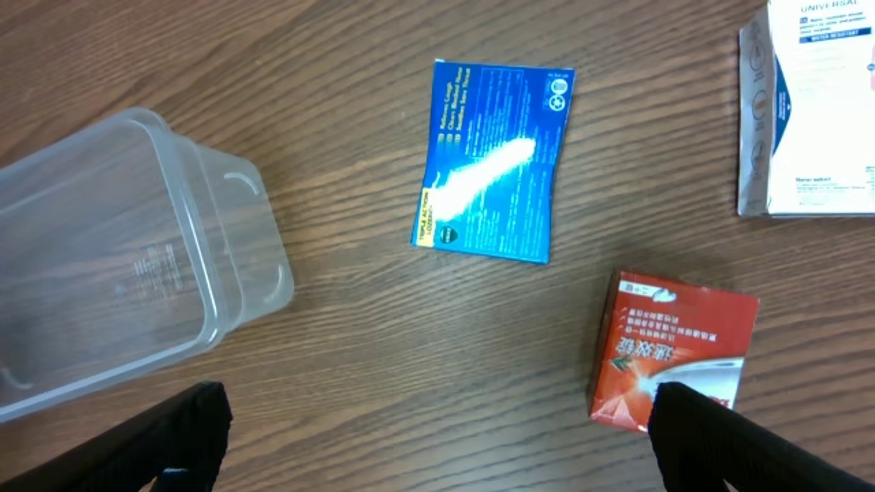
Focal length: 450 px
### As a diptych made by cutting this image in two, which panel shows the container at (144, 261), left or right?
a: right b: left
b

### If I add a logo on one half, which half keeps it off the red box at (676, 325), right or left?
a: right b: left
b

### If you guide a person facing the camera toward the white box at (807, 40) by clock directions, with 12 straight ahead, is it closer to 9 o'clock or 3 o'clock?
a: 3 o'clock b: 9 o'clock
b

